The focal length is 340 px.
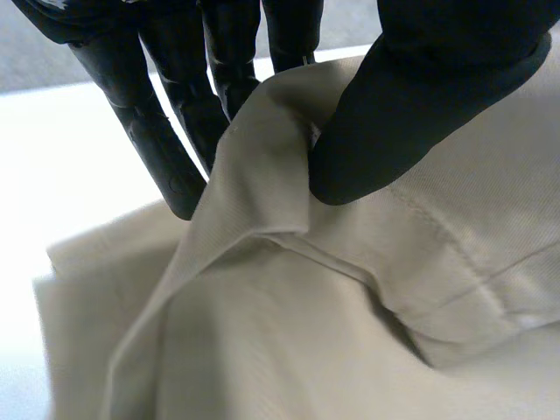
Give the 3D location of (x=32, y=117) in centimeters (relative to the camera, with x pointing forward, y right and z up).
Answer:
(48.6, -35.4, 13.6)

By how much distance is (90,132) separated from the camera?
46.1cm

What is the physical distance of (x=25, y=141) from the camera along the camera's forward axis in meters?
0.436

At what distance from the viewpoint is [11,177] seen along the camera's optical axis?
37.8 centimetres

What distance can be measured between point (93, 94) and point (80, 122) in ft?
0.336

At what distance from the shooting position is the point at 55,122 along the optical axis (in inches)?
18.81

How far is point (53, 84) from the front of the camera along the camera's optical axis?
57.5cm

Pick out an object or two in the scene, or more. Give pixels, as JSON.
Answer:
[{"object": "shorts", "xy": [351, 289]}]

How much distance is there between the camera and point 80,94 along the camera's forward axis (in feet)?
1.800

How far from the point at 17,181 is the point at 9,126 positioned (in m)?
0.148

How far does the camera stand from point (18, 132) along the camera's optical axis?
45.3 cm

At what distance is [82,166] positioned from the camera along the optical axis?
403 mm

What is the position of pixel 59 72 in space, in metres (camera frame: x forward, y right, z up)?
(0.570, -0.372, 0.236)
